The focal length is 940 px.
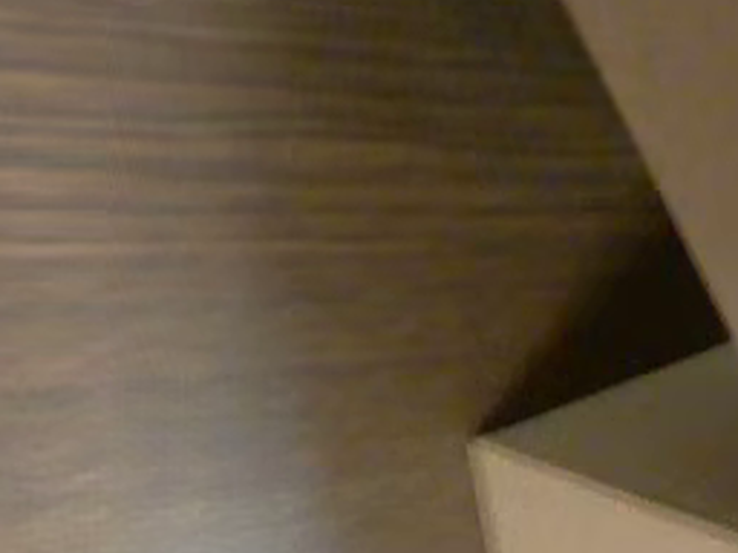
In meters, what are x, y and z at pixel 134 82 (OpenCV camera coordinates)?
(-0.045, -0.037, 0.179)

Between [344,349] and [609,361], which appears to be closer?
[344,349]

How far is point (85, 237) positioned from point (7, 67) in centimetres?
3.4

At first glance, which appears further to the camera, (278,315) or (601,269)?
(601,269)

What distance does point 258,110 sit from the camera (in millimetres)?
191

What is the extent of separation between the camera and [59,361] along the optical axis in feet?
0.573

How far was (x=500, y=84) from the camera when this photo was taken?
0.218 meters

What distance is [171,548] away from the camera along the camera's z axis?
0.611 ft

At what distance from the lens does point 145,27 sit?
0.591ft

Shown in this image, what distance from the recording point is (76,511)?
6.97 inches

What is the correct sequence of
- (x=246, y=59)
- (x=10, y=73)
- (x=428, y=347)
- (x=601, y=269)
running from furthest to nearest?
(x=601, y=269) → (x=428, y=347) → (x=246, y=59) → (x=10, y=73)

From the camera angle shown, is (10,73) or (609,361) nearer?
(10,73)

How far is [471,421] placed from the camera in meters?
0.218

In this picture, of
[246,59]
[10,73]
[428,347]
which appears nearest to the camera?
[10,73]

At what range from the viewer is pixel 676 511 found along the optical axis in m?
0.171

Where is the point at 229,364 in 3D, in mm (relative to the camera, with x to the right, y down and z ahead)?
(-29, 18, 191)

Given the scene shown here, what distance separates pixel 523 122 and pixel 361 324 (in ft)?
0.199

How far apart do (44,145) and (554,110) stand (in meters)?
0.116

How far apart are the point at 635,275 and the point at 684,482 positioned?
7.1 cm

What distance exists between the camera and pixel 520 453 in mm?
207

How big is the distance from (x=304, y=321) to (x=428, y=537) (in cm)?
6.0

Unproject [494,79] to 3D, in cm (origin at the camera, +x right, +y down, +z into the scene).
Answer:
(2.7, -4.4, 21.7)

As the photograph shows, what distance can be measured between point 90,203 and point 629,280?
0.437 feet
